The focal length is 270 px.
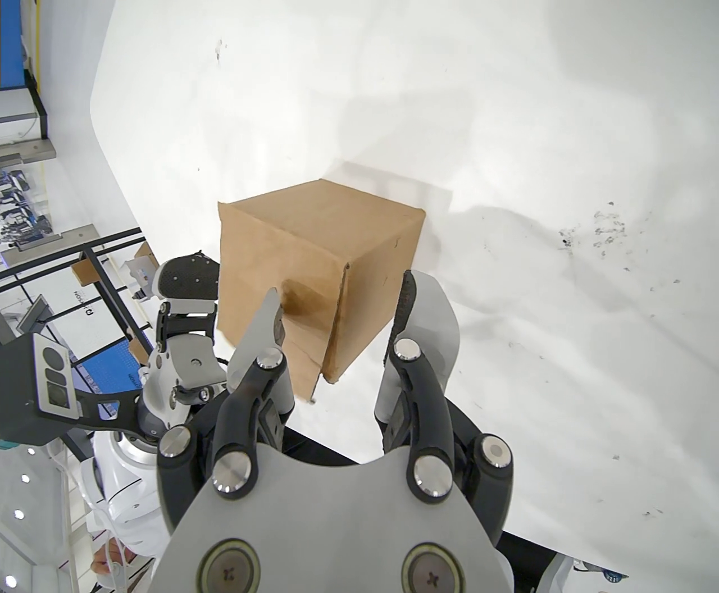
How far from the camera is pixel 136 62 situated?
0.262 meters

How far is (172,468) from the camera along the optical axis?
0.061 m

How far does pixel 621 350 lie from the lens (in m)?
0.120

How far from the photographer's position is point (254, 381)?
0.254ft

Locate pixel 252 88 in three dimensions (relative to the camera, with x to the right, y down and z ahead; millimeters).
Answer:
(-64, -145, 188)

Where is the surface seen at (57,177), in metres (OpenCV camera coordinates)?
(-3.908, -1.547, 3.477)

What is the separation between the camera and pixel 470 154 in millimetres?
126

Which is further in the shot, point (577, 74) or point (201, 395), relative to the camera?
point (201, 395)

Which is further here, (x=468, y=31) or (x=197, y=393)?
(x=197, y=393)

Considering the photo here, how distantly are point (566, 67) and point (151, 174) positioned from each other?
430 millimetres

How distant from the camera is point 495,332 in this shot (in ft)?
0.523

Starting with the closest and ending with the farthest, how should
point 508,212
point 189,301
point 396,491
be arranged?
point 396,491 → point 508,212 → point 189,301

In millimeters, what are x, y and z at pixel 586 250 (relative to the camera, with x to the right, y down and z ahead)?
(112, -18, 113)

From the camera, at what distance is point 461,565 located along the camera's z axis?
0.141 feet

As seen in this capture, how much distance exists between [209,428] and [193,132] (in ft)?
0.933

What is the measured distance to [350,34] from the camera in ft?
0.436

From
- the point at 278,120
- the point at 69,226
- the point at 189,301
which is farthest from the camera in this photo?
the point at 69,226

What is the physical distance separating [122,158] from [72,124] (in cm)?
337.1

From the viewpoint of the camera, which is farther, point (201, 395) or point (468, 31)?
point (201, 395)

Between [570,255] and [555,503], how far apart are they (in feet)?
0.659

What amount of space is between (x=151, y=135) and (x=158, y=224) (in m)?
0.145

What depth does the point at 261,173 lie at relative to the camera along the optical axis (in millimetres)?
223

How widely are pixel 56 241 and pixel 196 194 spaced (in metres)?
4.802
